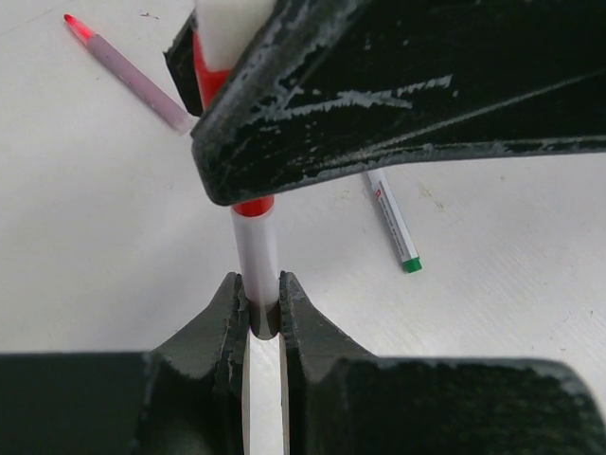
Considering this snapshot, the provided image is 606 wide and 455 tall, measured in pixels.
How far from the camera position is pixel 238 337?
0.09m

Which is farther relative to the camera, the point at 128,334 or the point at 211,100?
the point at 128,334

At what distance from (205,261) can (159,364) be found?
0.20 meters

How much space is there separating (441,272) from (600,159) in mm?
165

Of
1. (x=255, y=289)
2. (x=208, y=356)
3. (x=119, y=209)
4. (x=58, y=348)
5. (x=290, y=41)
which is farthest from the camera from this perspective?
(x=119, y=209)

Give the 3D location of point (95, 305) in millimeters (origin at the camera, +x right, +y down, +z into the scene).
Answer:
(-111, 42, 210)

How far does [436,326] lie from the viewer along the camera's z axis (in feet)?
0.83

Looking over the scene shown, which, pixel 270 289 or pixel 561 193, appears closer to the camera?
pixel 270 289

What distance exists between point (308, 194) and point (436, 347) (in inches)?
4.68

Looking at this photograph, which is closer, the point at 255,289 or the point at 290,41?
the point at 290,41

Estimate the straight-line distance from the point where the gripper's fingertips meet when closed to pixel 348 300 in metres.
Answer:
0.11

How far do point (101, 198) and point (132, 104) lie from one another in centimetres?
6.2

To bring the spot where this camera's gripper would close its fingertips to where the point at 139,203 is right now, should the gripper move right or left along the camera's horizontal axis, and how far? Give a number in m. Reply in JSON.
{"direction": "left", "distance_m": 0.081}

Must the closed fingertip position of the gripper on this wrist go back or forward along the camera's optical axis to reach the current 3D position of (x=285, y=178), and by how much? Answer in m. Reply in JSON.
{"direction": "back", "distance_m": 0.078}

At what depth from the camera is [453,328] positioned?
0.26 m

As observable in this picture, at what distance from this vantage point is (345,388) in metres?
0.04

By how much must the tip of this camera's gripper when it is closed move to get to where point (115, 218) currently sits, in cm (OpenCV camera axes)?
(-9.3, -2.5, 7.6)

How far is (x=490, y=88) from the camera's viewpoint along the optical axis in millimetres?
62

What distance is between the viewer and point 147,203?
0.23 meters

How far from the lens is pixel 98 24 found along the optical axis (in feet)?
0.83

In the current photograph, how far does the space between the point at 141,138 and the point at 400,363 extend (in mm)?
239

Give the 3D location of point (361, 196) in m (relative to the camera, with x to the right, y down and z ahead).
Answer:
(0.036, -0.019, 0.264)

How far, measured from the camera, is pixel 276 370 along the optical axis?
0.22m

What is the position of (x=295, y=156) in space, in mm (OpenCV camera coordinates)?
(-1, -11, 67)

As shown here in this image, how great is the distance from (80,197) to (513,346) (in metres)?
0.27

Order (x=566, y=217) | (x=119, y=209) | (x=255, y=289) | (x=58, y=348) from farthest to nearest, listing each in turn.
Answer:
(x=566, y=217), (x=119, y=209), (x=58, y=348), (x=255, y=289)

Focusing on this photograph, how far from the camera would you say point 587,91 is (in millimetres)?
64
